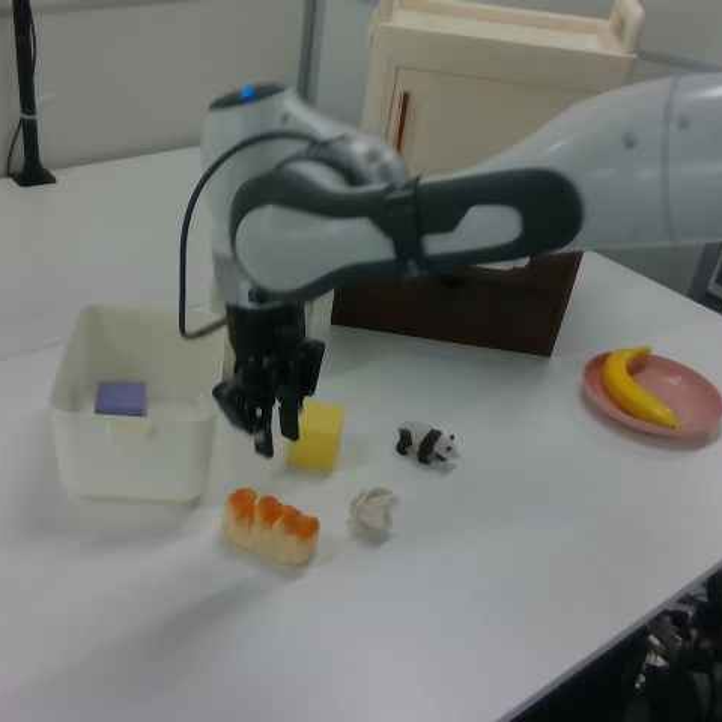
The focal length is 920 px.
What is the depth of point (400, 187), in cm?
63.4
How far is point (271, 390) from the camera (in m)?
0.887
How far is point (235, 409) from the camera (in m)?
0.866
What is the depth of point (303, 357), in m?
0.931
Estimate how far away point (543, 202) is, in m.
0.594
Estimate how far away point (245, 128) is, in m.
0.742
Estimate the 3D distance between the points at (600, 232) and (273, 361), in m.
0.363
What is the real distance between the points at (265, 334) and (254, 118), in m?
0.200
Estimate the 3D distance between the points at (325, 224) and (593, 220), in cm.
18.0
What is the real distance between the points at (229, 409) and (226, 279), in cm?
13.4
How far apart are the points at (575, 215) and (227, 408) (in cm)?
39.7
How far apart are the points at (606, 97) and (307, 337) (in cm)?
40.1
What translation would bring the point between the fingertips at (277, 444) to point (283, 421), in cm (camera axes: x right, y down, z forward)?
0.6, -2.3, 0.6
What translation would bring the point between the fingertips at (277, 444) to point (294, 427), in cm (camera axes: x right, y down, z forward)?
1.7, -1.7, -0.3
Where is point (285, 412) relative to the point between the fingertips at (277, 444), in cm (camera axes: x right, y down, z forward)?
0.8, -3.3, -0.3
